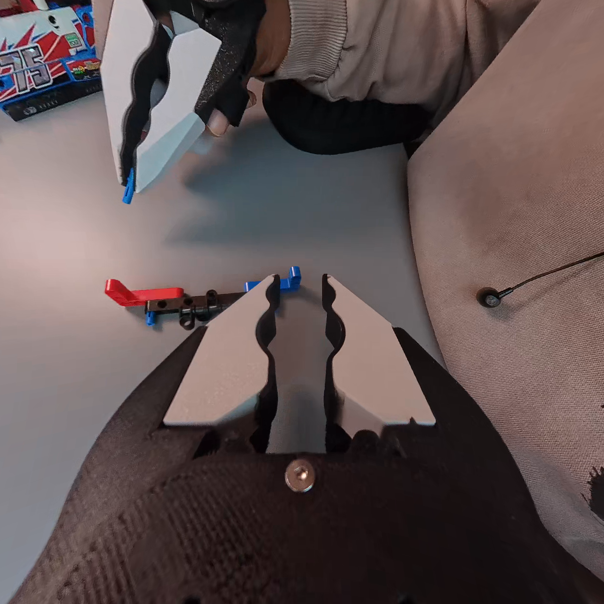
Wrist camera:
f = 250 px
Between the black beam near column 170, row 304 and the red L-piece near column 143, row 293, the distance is 2.0 centimeters.
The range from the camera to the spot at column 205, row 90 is 14.9 centimeters.
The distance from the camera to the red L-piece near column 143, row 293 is 16.7 centimeters.
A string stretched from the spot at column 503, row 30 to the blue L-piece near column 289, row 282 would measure 29.9 centimeters.
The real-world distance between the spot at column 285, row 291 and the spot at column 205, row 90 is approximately 13.1 centimeters.
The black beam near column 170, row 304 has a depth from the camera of 16.5 centimeters.
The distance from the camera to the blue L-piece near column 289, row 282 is 18.1 centimeters.
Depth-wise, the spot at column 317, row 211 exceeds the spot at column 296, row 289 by 3.8 centimeters.
